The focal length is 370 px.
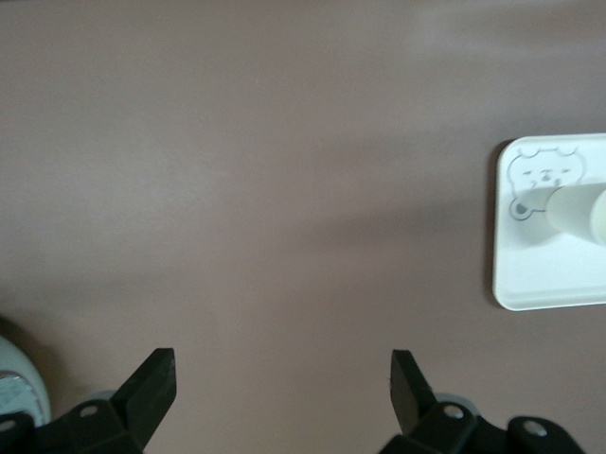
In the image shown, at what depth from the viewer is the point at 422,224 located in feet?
1.51

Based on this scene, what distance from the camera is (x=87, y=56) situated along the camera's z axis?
40.0 centimetres

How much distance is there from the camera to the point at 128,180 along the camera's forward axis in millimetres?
424

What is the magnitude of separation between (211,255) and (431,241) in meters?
0.27

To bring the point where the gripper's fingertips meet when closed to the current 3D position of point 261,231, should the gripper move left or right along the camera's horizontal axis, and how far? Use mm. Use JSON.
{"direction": "left", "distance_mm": 43}

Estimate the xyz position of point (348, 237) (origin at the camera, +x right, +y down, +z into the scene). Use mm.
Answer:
(53, 8, 455)

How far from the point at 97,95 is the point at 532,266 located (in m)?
0.57

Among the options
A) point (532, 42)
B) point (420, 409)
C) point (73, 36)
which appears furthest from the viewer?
point (532, 42)

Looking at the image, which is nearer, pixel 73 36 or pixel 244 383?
pixel 73 36

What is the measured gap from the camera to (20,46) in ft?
1.29

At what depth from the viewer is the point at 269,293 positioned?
1.505ft

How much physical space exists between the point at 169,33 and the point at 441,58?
0.31m

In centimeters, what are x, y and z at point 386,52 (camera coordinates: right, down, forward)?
(9.4, -20.7, 42.3)

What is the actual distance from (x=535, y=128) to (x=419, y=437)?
47.7 centimetres

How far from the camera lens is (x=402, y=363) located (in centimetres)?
13.5

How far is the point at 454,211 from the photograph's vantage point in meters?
0.46

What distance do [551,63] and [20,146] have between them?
0.63m

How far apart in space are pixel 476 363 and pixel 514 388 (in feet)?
0.23

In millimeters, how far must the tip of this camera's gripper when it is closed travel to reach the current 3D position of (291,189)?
298

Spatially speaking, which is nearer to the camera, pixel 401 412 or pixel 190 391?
pixel 401 412

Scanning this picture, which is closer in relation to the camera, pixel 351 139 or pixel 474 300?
pixel 351 139

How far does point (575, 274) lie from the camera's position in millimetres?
485

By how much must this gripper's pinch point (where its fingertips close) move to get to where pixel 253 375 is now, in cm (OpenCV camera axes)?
(-5.8, 12.6, 31.1)

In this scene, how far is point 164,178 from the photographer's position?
1.400 feet

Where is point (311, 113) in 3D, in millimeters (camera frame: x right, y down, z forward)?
(6, -138, 428)

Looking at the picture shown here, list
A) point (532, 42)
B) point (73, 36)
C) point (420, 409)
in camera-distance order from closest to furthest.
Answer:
1. point (420, 409)
2. point (73, 36)
3. point (532, 42)

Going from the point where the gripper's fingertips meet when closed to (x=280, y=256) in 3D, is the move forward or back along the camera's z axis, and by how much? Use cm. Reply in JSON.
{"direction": "forward", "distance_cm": 28.8}
